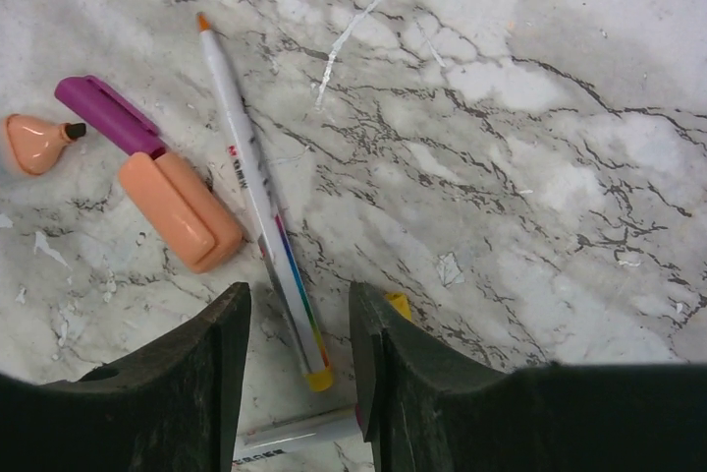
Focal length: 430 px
Give the along-axis distance from the fingertip plane to the white printed pen at <243, 149>. Report lengths in centimetres. Number only.
Answer:
3.6
Is the white printed pen at <243, 149> left or right of the robot hand?
Answer:
left
Distance from the end of the fingers to the yellow cap at <321, 379>, please. Report lengths in centimetres. Number only.
Answer:
3.3
